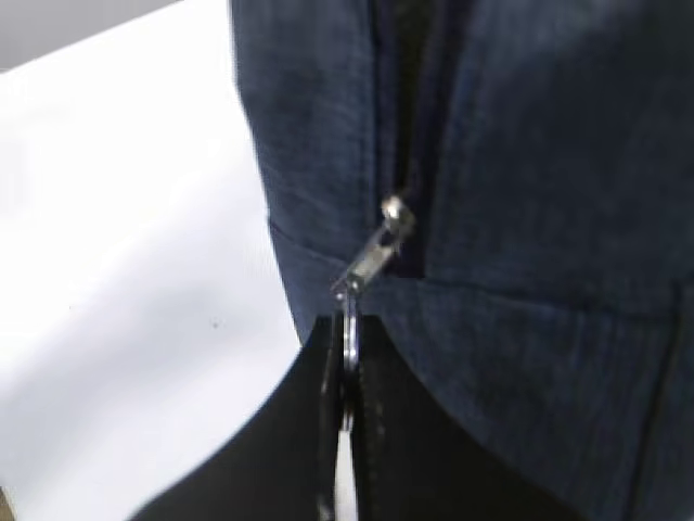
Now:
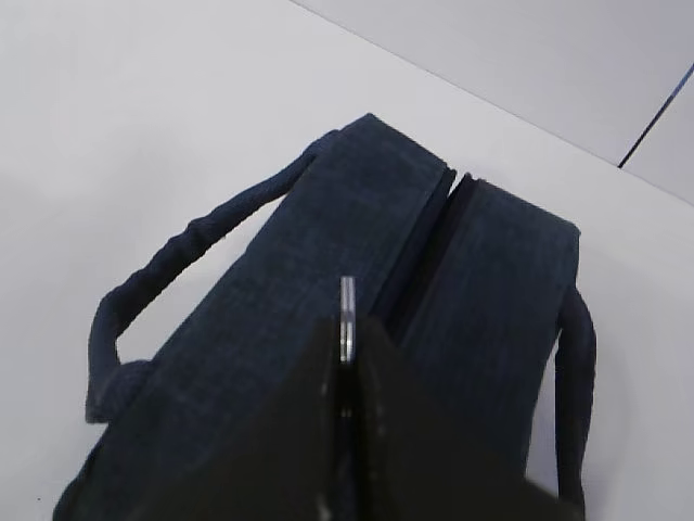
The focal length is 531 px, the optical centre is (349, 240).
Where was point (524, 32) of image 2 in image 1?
out of view
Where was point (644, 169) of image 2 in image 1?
out of view
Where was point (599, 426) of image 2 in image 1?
out of view
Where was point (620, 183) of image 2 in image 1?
out of view
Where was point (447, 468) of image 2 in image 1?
on the gripper
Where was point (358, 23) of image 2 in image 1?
out of view
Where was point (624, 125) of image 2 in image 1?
out of view
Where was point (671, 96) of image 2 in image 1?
out of view
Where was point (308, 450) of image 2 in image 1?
on the gripper
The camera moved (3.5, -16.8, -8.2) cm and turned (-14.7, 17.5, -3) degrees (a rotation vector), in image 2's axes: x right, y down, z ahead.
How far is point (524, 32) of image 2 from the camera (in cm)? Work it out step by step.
In image 1: out of view, so can't triangulate
Depth ≈ 46.1 cm
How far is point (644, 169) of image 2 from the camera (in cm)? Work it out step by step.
In image 1: out of view, so can't triangulate
Depth ≈ 47.9 cm
